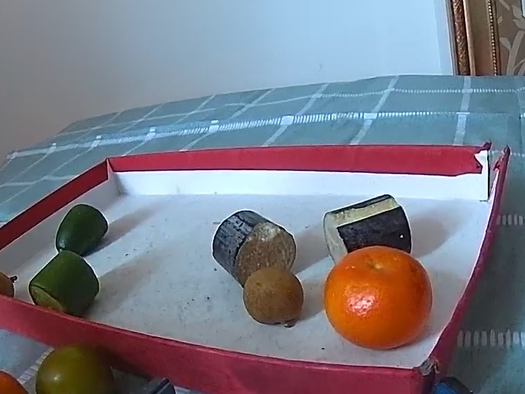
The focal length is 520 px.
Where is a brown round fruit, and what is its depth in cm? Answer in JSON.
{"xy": [274, 291], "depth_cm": 22.8}
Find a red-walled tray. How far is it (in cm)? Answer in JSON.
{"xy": [166, 313], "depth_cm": 26.1}
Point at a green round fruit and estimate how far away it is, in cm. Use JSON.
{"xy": [75, 371], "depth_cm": 19.2}
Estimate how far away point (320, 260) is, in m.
0.279
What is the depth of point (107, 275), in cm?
30.7
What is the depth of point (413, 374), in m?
0.149
